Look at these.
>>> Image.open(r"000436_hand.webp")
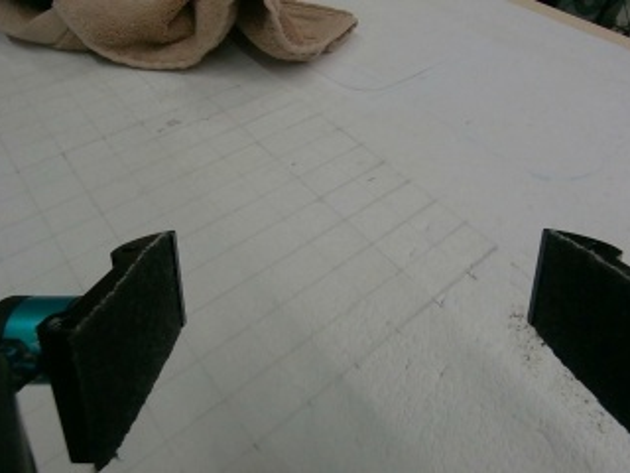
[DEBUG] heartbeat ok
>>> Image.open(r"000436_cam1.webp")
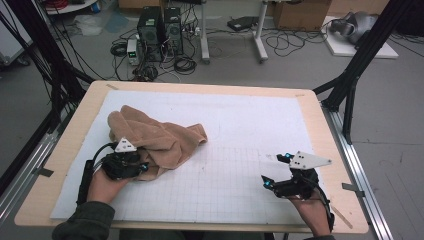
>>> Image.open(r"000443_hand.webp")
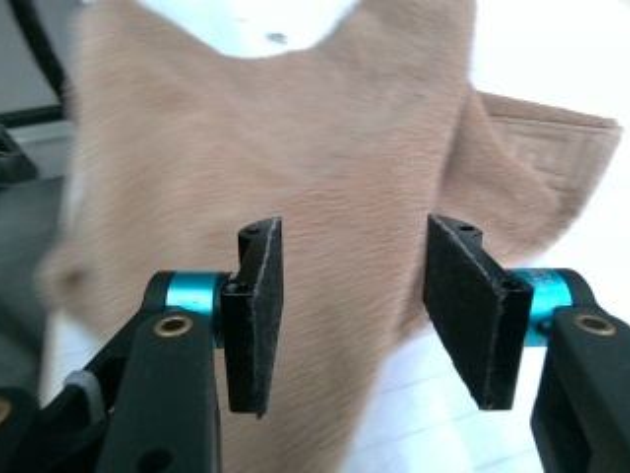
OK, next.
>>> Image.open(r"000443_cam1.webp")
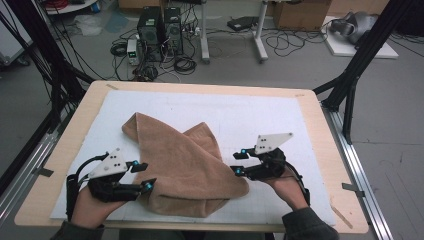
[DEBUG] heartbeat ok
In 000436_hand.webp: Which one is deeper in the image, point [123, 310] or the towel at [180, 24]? The towel at [180, 24]
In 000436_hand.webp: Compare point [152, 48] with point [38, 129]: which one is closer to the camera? Point [38, 129]
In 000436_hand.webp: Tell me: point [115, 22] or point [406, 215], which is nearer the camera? Point [406, 215]
